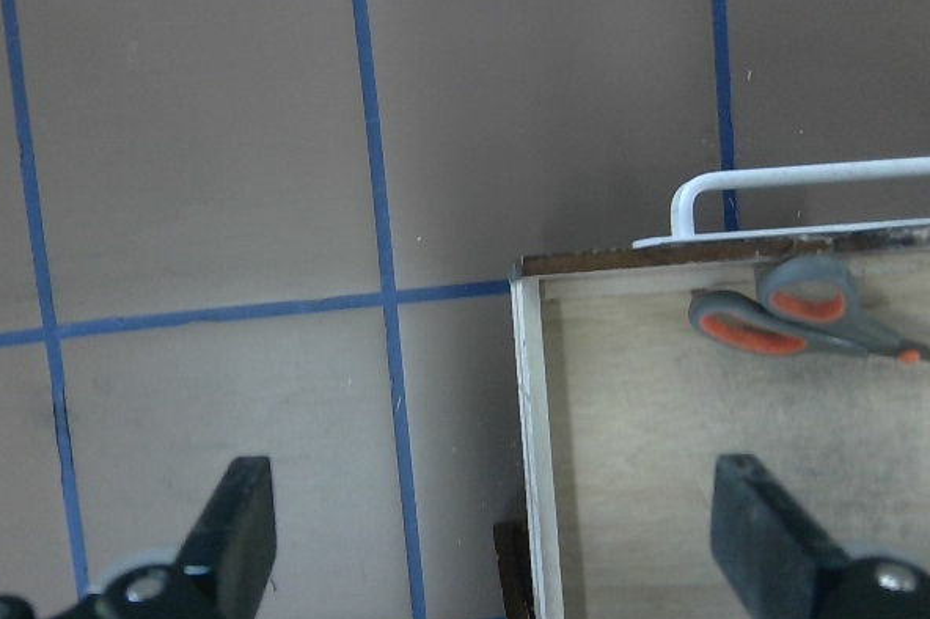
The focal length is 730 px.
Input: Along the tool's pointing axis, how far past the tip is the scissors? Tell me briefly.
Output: I'd say 7.8 inches.
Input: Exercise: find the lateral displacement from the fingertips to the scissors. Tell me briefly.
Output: From here, 6.4 inches to the right.
